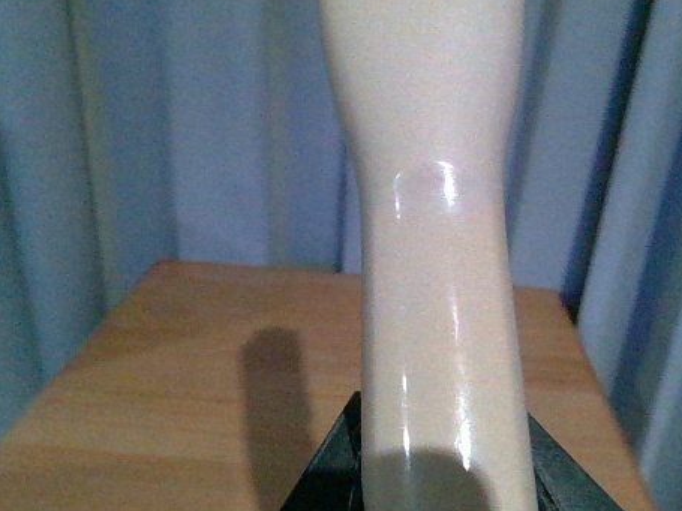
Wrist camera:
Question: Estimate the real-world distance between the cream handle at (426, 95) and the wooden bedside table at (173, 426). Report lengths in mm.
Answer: 448

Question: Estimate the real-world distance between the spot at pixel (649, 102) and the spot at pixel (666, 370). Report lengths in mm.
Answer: 298

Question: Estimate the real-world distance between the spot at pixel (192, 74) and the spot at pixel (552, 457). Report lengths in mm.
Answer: 639

